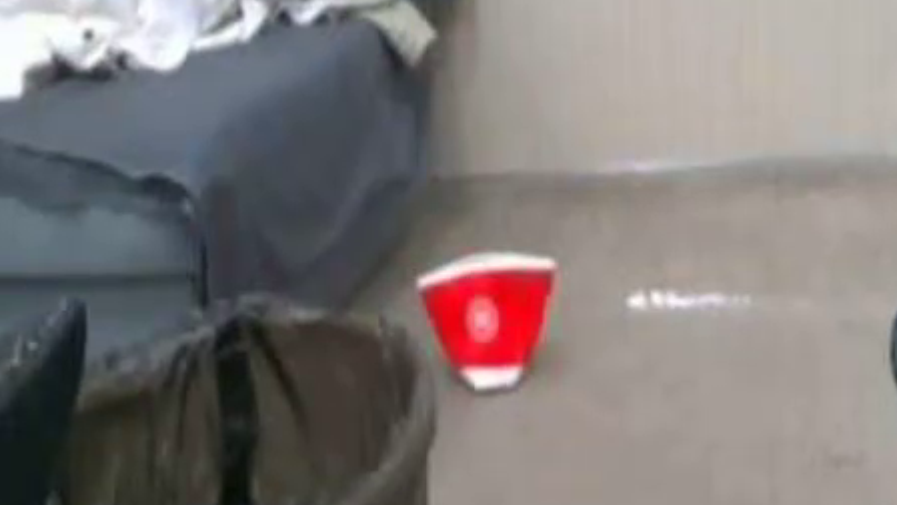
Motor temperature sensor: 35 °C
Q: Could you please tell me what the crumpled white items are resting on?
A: They are resting on something covered in dark grey-blue material.
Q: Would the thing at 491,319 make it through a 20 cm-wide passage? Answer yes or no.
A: yes
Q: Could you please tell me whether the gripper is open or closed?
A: The gripper looks open, with dark parts at the left and right edges of the view and a wide gap between them.
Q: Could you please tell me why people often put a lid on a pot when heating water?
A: A lid keeps heat and steam in, so the water boils sooner and less energy is used.
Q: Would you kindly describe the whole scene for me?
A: The photo is a blurry view of a greyish floor beside a pale wall. A red and white tapered object with a pale round mark stands out near the middle, and a brownish bin-like container is at the lower left. Behind that is something covered in dark grey-blue material with crumpled white items on top.
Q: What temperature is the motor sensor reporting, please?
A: 35 °C
